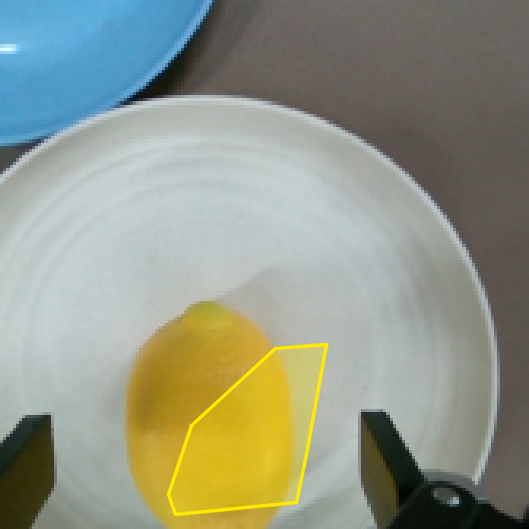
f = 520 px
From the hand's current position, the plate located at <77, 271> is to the left.
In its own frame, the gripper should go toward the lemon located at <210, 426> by 0.1 cm right and 0.7 cm down.
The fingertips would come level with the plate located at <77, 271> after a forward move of 5.7 cm.
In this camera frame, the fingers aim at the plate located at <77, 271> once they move up.
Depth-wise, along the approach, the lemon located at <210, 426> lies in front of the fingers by 0.9 cm.
